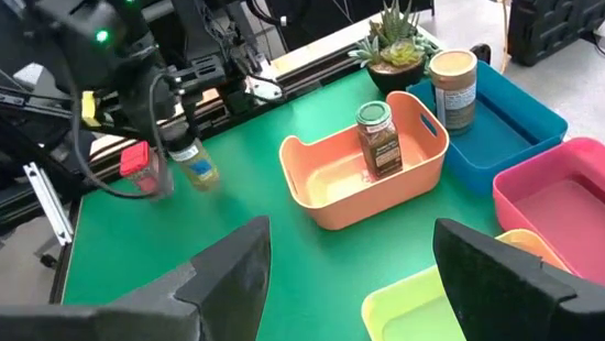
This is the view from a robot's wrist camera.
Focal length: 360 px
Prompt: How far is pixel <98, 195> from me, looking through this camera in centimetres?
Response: 70.4

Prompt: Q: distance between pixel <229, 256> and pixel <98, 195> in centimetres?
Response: 73.1

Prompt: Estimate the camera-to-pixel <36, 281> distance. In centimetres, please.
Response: 183.3

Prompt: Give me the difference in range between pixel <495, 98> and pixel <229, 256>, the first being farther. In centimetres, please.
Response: 44.0

